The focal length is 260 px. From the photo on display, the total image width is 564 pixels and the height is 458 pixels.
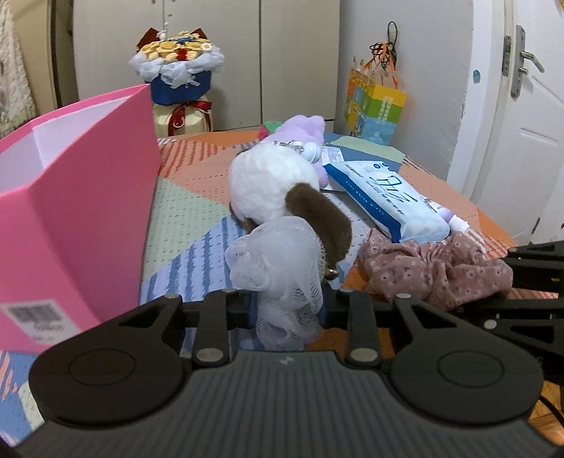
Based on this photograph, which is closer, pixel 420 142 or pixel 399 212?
pixel 399 212

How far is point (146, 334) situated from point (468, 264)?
16.3 centimetres

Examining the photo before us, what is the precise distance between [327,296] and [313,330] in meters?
0.02

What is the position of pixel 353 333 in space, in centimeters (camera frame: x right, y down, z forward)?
(2.0, 3.4, 7.0)

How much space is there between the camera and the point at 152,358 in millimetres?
53

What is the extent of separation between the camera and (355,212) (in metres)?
0.25

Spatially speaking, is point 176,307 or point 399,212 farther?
point 399,212

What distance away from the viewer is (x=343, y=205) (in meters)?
0.26

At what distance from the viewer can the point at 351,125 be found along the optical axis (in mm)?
838

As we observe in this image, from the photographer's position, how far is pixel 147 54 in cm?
54.2

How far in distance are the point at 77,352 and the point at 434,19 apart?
86.0 centimetres

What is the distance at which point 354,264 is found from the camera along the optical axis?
0.645 ft

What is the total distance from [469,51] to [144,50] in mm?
847

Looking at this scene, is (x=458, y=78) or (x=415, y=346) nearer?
(x=415, y=346)

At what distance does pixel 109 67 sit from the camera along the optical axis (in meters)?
0.66

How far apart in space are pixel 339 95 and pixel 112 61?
0.95 meters

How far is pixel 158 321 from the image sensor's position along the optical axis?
0.07 m

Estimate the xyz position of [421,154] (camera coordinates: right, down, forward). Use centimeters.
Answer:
(40.1, -18.5, 68.9)

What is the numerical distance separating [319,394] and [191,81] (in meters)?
0.75

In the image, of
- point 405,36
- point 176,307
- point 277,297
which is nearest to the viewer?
point 176,307

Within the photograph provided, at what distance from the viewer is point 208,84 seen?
0.69m

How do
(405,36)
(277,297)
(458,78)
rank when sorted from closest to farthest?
(277,297) → (458,78) → (405,36)

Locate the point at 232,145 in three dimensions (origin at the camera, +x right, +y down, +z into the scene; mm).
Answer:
(-84, -114, 402)
